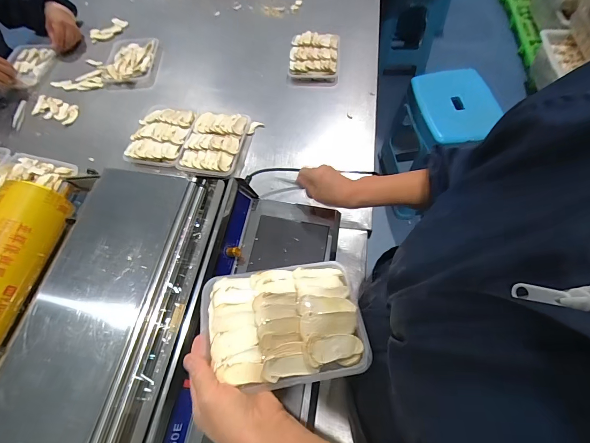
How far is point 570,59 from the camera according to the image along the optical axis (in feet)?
5.052

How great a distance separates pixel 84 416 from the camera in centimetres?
39.3

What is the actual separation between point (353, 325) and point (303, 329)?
0.192 feet

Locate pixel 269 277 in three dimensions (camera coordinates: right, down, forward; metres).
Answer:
(-0.032, 0.070, 0.377)

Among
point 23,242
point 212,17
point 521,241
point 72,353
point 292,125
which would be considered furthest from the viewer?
point 212,17

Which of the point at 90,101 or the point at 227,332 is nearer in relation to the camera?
the point at 227,332

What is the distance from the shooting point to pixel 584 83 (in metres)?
0.218

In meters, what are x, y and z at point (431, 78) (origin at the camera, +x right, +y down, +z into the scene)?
(0.521, -0.546, 1.162)

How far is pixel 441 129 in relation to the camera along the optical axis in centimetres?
127.0

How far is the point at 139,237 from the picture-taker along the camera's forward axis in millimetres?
504

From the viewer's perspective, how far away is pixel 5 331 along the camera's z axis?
47.7cm

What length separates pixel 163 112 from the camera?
728 mm

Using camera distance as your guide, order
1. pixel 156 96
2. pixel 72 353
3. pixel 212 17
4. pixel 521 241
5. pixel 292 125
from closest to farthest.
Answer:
pixel 521 241
pixel 72 353
pixel 292 125
pixel 156 96
pixel 212 17

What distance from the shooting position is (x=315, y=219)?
21.73 inches

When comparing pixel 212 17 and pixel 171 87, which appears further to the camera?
pixel 212 17

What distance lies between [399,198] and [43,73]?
104.5cm

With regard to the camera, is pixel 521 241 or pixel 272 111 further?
pixel 272 111

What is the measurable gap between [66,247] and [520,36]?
8.942 feet

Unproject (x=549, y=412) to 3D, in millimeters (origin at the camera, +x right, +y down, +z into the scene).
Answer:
(122, 91, 145)

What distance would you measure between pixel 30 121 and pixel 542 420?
3.519 feet

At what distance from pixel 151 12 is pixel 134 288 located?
0.951 meters

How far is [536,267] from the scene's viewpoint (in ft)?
0.548

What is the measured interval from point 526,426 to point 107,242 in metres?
0.554
